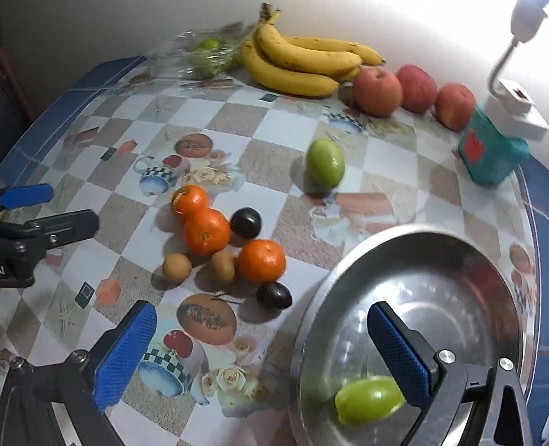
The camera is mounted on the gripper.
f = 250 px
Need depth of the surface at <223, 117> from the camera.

12.2 inches

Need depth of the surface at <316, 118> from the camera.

12.0 inches

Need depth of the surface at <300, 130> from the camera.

11.5 inches

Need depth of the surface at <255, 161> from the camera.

10.6 inches

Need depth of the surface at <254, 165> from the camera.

10.5 inches

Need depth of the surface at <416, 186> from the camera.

9.9 inches

